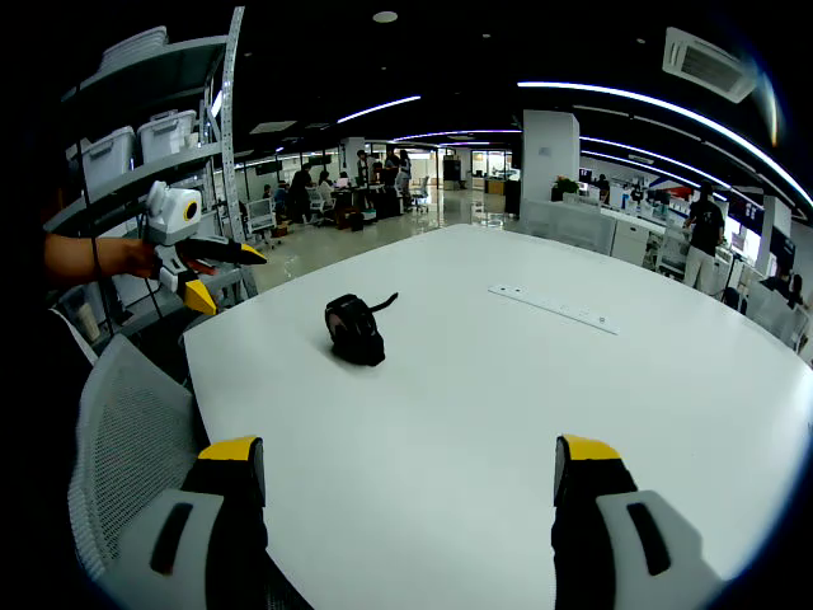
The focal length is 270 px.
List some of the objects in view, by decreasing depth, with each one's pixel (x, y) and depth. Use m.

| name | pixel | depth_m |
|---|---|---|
| gray mesh chair | [419, 196] | 5.241 |
| gray mesh chair | [319, 207] | 4.797 |
| white cabinet | [630, 242] | 2.073 |
| gray mesh chair | [583, 226] | 0.899 |
| white ruler | [584, 315] | 0.464 |
| black tape measure | [351, 324] | 0.361 |

